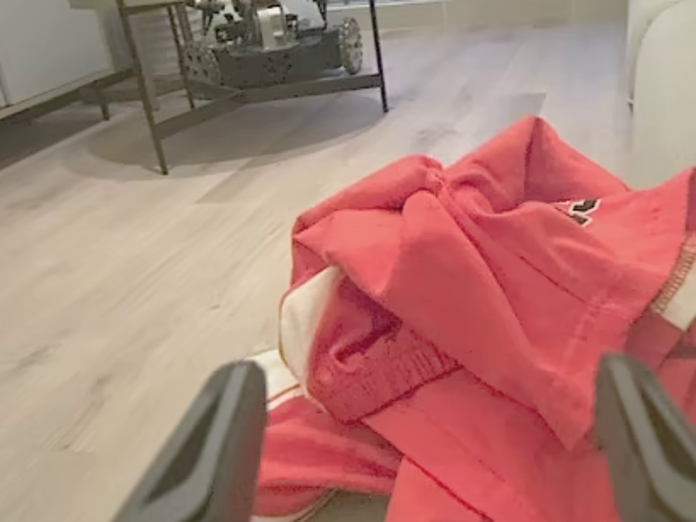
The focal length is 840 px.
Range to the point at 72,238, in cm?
180
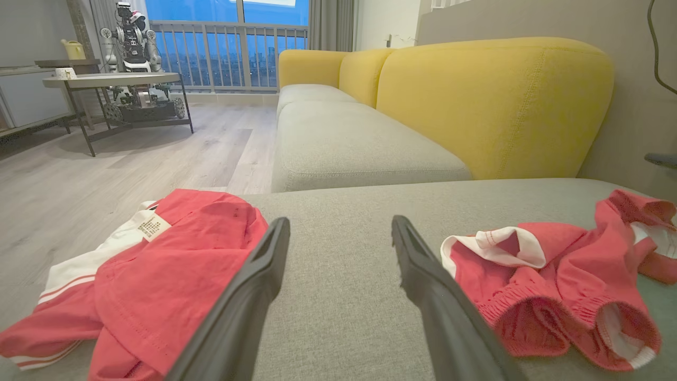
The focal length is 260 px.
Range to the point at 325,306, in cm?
24
